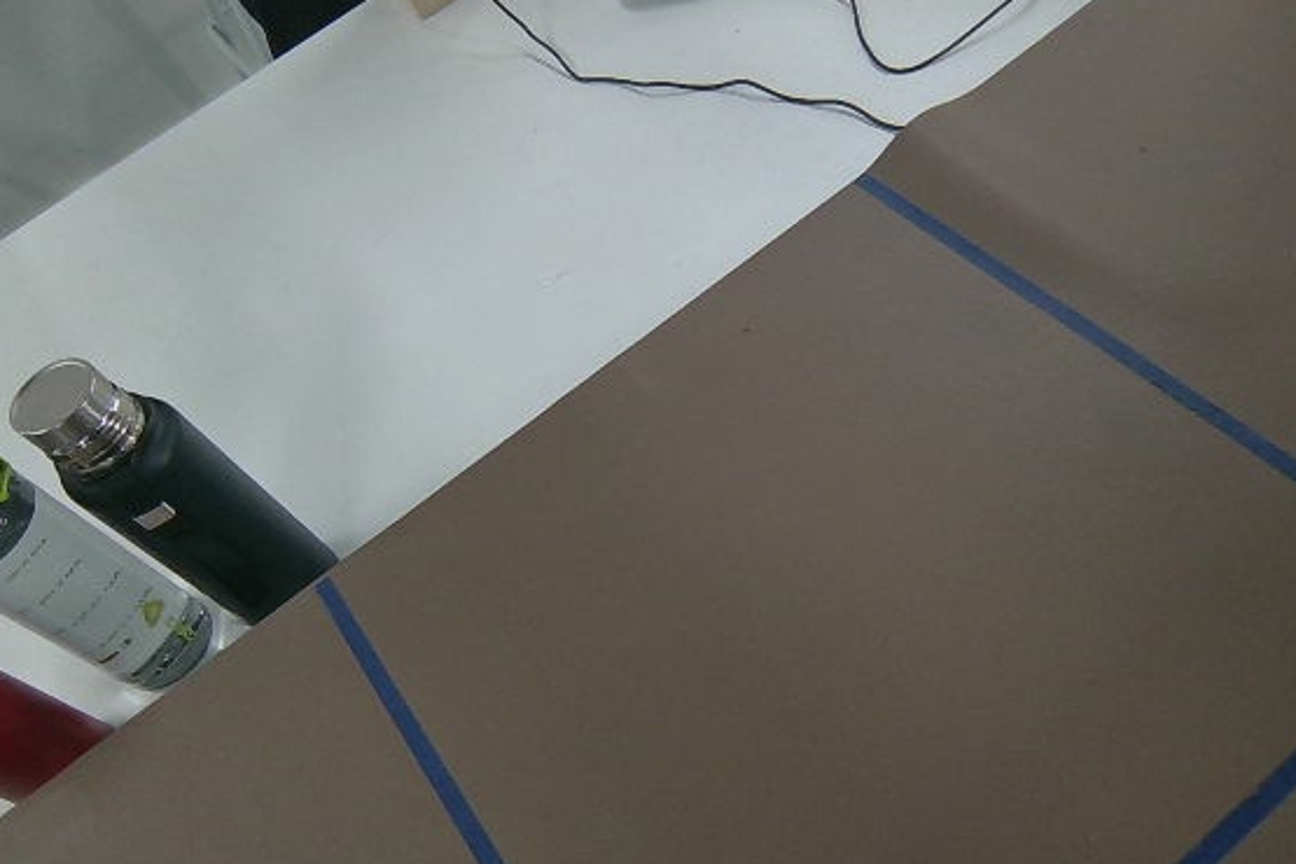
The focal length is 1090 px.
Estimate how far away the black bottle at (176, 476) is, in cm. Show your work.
Actual span ≈ 6.6 cm
Opposite edges: (124, 535), (208, 441)
Span in pixels = √((208 − 124)² + (535 − 441)²) = 126 px
Distance = focal length × actual span / span in pixels = 1090 × 6.6 / 126 = 57.1 cm
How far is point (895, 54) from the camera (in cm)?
88.7
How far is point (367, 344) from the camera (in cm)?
85.1
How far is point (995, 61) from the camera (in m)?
0.856
